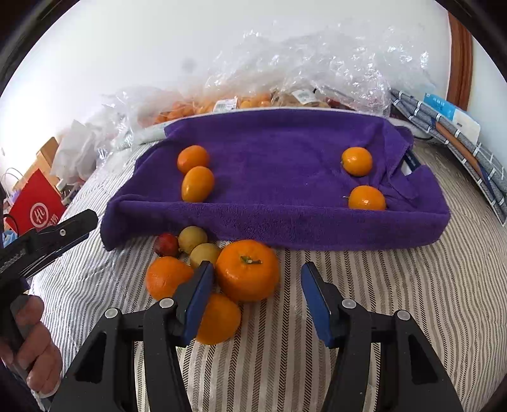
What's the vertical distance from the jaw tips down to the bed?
approximately 15mm
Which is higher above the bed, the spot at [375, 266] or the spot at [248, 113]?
the spot at [248, 113]
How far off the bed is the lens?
approximately 136mm
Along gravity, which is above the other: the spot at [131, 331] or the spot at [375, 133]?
the spot at [131, 331]
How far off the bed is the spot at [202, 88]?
approximately 65mm
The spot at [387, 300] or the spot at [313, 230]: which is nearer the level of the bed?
the spot at [387, 300]
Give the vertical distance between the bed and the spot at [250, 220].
approximately 29mm
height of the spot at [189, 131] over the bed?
approximately 30mm
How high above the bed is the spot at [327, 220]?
approximately 32mm
